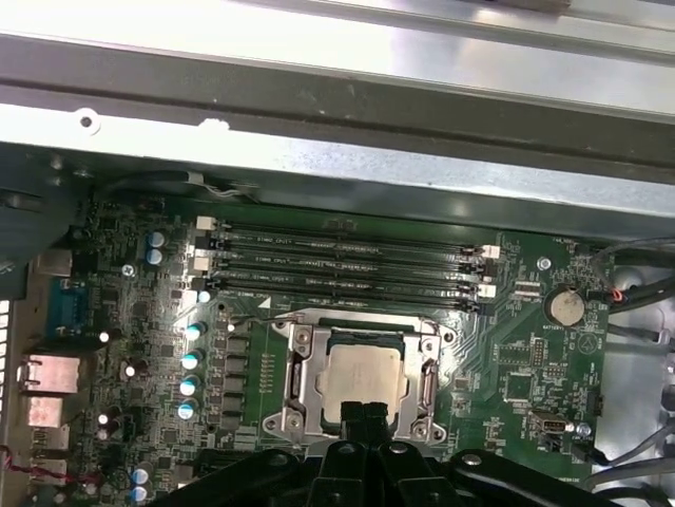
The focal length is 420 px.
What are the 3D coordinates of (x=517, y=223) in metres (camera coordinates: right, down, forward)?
(0.091, -0.017, 0.209)

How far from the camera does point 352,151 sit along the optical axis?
0.079 metres

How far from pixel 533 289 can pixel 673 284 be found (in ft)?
0.309

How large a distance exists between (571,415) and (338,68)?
24.8cm

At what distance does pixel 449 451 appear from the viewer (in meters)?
0.236

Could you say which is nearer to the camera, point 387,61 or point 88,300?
point 88,300

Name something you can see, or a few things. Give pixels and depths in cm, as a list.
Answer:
- cpu cover (304, 375): 22.1 cm
- green motherboard (527, 371): 23.9 cm

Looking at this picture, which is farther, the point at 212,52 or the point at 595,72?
the point at 595,72

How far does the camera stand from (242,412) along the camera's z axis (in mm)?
225

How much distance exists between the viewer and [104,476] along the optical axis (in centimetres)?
21.8

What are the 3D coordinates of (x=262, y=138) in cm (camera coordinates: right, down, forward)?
(-1.4, -2.2, 7.8)

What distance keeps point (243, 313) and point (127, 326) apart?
0.061 meters

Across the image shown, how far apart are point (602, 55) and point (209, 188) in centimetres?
25.9

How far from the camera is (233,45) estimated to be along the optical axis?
0.805 ft

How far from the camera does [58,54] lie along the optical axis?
0.073m

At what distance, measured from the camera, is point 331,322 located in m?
0.227

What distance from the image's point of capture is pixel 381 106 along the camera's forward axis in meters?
0.078

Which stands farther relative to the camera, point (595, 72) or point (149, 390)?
point (595, 72)
